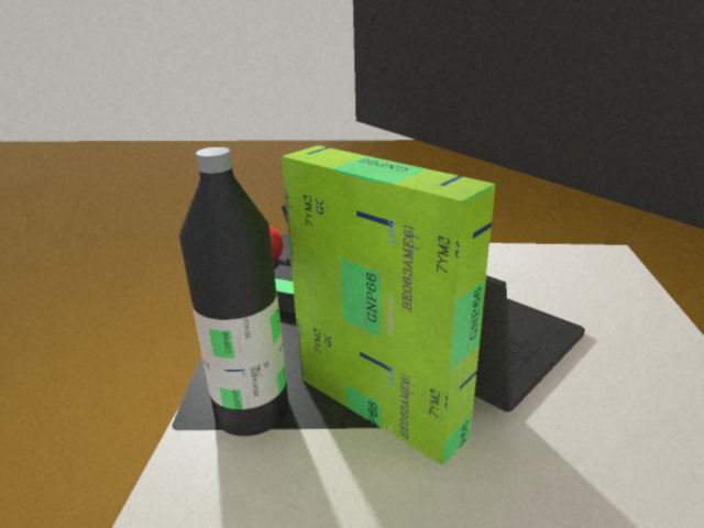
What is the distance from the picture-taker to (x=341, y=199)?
0.501 m

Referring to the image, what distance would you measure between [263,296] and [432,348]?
17.4 cm

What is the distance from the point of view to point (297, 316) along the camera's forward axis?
625 millimetres

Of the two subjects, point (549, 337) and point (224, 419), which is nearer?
point (224, 419)

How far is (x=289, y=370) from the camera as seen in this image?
0.690 m

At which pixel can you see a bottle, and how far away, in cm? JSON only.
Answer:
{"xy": [234, 299], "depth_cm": 50.8}

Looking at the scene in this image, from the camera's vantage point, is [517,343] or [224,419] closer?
[224,419]

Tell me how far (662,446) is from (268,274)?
45.3 cm

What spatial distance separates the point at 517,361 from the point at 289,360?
0.976 ft

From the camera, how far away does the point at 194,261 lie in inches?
19.48

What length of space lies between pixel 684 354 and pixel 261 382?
0.553 metres

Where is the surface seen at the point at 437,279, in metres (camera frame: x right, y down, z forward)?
(0.074, 0.014, 0.457)

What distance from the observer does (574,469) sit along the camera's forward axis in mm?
536

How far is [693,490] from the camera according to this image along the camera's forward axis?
51.0 cm

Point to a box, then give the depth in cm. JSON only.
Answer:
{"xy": [389, 289], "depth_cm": 50.1}

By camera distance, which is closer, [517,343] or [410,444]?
[410,444]

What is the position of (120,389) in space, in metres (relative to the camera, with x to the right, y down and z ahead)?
(-0.871, 0.474, 1.980)

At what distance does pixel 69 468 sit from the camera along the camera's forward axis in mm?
1656

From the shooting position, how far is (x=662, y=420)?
0.592m
